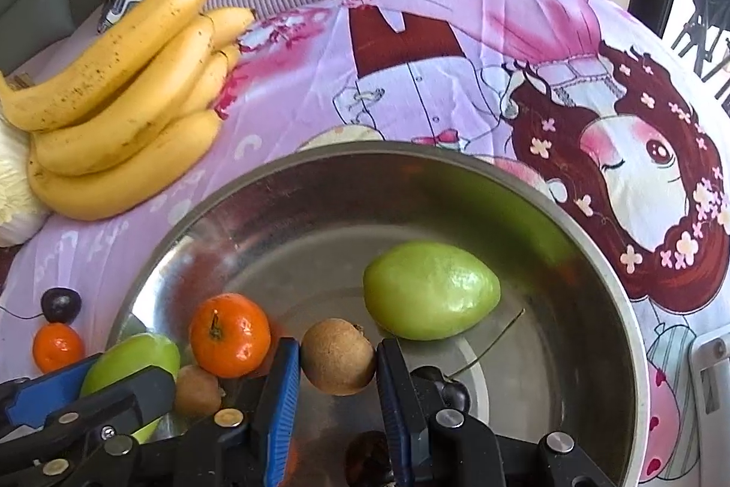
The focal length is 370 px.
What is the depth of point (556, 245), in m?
0.132
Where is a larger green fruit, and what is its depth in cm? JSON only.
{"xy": [432, 290], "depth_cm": 12.9}
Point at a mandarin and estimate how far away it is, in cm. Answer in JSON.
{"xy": [230, 335], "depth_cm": 14.7}
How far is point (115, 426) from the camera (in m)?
0.091
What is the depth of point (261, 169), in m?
0.175
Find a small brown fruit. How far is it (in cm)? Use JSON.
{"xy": [337, 355], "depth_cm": 11.4}
